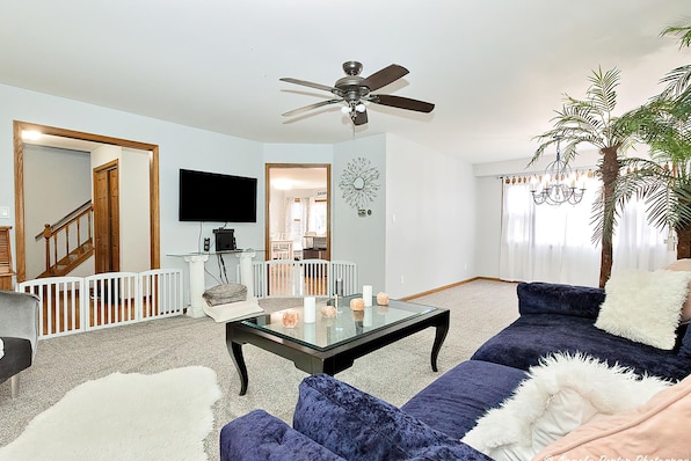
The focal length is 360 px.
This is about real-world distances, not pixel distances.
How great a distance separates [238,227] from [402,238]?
2401 mm

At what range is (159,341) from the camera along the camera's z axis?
339 cm

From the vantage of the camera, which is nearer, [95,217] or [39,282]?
[39,282]

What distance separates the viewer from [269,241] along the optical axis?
5.52 meters

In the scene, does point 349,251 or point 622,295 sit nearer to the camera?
point 622,295

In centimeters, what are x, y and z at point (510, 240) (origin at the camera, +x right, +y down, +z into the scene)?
(317, 19, 691)

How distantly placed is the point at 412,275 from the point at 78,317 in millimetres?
4377

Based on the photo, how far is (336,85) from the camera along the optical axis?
2301mm

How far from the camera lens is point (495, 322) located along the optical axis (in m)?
4.22

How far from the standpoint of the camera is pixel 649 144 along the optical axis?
98.2 inches

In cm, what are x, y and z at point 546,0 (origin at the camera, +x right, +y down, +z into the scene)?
(113, -129, 202)

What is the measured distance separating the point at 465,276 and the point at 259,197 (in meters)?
4.27

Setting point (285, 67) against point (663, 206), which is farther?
point (285, 67)

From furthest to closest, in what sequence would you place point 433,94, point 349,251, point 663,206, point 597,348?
point 349,251 → point 433,94 → point 663,206 → point 597,348

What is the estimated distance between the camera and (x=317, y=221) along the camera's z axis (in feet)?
40.4

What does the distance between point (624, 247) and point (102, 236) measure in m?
8.28

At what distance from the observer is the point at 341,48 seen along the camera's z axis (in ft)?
8.38

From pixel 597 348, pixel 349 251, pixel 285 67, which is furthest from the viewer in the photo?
pixel 349 251

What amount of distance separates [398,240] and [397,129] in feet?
5.07

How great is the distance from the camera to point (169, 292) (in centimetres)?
436

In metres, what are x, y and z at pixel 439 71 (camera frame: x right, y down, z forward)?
(0.77, -1.31, 2.95)

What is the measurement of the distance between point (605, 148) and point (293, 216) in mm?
10480

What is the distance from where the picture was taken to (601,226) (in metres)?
2.90
